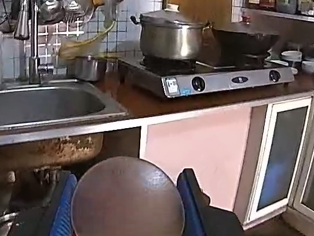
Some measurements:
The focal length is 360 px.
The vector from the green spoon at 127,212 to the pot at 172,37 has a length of 123.0 centimeters.
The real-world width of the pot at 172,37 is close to 23.5 centimeters.
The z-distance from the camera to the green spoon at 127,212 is 10.2 centimeters.
